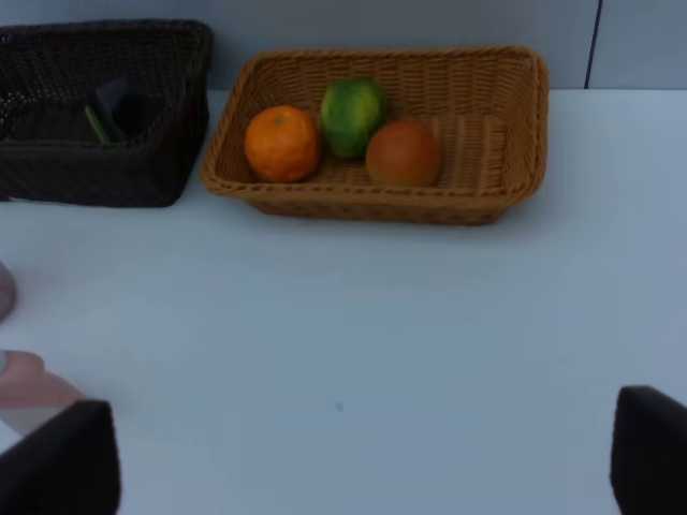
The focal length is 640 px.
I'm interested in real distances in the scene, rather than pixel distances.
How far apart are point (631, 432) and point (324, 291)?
446mm

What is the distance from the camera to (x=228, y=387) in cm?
51.0

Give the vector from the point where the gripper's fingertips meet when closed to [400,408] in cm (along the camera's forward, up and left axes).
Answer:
(35.8, -7.7, -3.8)

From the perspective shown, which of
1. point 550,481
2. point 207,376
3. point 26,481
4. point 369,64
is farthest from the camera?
point 369,64

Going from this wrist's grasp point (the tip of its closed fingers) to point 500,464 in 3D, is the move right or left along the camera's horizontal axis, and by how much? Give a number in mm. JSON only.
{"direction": "right", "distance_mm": 102}

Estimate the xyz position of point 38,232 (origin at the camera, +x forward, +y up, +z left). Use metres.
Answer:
(0.653, 0.030, 0.304)

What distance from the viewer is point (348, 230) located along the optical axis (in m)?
0.591

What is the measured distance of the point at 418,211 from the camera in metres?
0.553

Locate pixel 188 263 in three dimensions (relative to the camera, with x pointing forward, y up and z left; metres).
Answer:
(0.597, -0.001, 0.142)

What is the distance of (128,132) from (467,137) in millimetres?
332

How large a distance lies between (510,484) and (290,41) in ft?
1.541

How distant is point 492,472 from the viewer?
1.442ft

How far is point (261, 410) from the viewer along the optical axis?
494 mm

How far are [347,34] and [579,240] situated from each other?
0.994 ft

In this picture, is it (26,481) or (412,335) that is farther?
(412,335)

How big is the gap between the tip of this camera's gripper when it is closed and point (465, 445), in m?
0.357

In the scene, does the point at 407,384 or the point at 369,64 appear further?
the point at 369,64

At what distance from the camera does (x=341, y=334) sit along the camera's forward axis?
0.524m

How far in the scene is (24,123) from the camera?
741 millimetres

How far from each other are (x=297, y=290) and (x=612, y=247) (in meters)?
0.264

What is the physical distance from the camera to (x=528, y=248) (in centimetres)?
54.9

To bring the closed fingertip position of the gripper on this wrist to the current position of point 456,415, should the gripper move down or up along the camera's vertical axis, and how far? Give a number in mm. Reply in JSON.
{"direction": "down", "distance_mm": 80}

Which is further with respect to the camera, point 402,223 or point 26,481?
point 402,223

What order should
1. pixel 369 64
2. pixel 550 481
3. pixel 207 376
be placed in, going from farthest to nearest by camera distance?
pixel 369 64, pixel 207 376, pixel 550 481

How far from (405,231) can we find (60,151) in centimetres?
30.7

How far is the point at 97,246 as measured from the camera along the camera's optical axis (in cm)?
62.9

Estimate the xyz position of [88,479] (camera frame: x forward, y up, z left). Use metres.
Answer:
(0.106, -0.035, 0.041)
